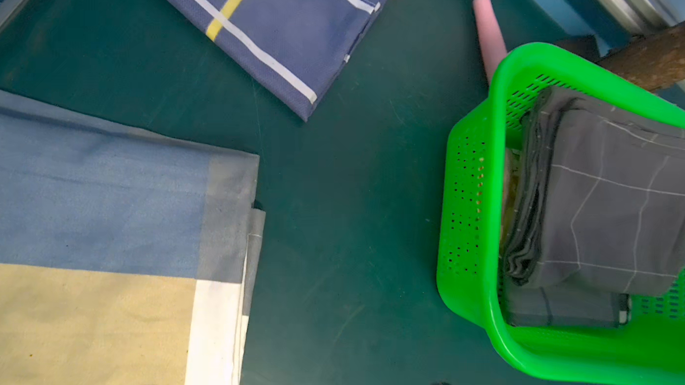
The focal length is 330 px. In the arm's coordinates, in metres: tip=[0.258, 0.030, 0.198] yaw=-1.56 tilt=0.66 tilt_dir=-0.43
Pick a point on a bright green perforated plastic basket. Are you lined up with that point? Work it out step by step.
Bright green perforated plastic basket: at (595, 373)
Where the gripper would land, going straight down: (230, 285)
Error right in the image ~ 0.276 m
Error up in the image ~ -0.067 m
Image right, in the arm's axes = (cos(yaw), sin(yaw)) = (cos(-1.56), sin(-1.56)) = (0.011, -1.000)
Image up, in the arm's axes = (-sin(yaw), cos(yaw)) = (1.000, 0.011)
Move = error right * image right + error up * image up = 0.276 * (0.011, -1.000) + (-0.067) * (1.000, 0.011) = (-0.064, -0.277) m
Target = tip + move = (0.258, 0.030) + (-0.064, -0.277) = (0.194, -0.247) m
Distance to move = sqrt((-0.064)**2 + (-0.277)**2) = 0.284 m
Lined up (within 0.02 m)? 0.284 >= 0.02, so no
